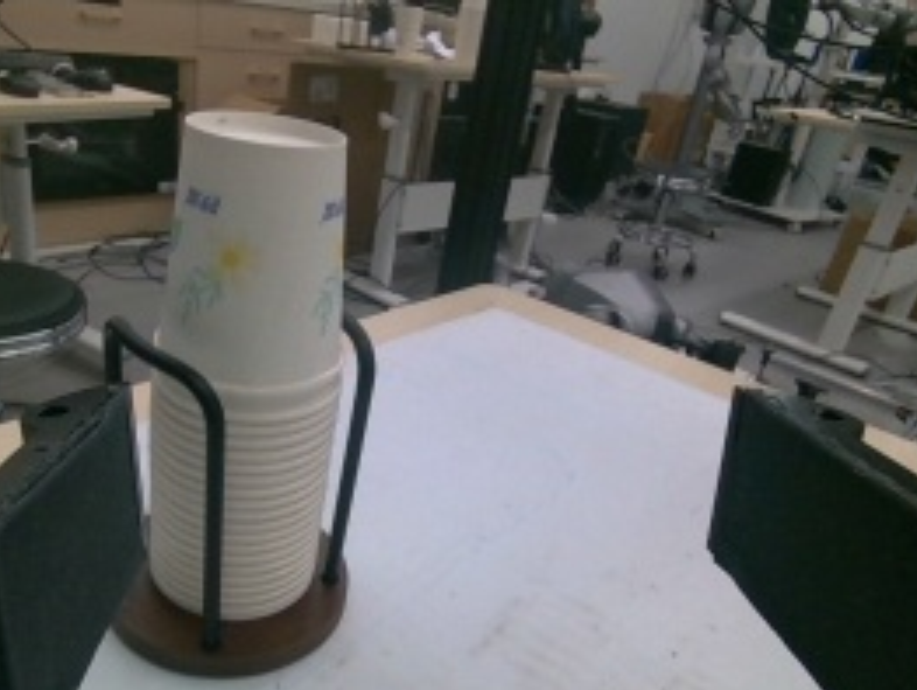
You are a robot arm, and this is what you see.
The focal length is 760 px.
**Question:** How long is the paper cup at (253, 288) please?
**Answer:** The actual length of the paper cup at (253, 288) is close to 96 millimeters.

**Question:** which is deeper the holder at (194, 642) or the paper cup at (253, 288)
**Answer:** Measured from the camera, the farther of the holder at (194, 642) and the paper cup at (253, 288) is the holder.

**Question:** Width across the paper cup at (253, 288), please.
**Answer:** The breadth of the paper cup at (253, 288) is about 55 millimeters.

